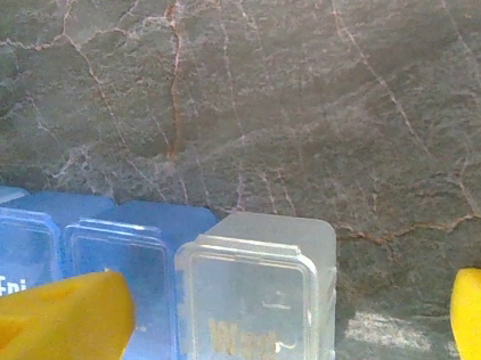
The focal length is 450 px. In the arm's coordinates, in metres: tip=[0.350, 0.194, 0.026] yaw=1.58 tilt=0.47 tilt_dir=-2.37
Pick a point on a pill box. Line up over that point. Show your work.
Pill box: pixel (258, 273)
Going straight down, the gripper lands at: (289, 290)
Gap right in the picture ≈ -0.003 m
Gap up in the picture ≈ 0.007 m
Picture right, in the arm's axes = (cos(yaw), sin(yaw)) = (cos(1.58), sin(1.58)) = (-0.009, 1.000)
Picture up, in the arm's axes = (-sin(yaw), cos(yaw)) = (-1.000, -0.009)
Move = gap right * picture right + gap up * picture up = -0.003 * (-0.009, 1.000) + 0.007 * (-1.000, -0.009) = (-0.007, -0.003) m
Goal = tip + move = (0.350, 0.194) + (-0.007, -0.003) = (0.343, 0.191) m
Distance to move = sqrt((-0.007)^2 + (-0.003)^2) = 0.008 m
Already lined up (within 0.02 m)? 0.008 < 0.02, so yes
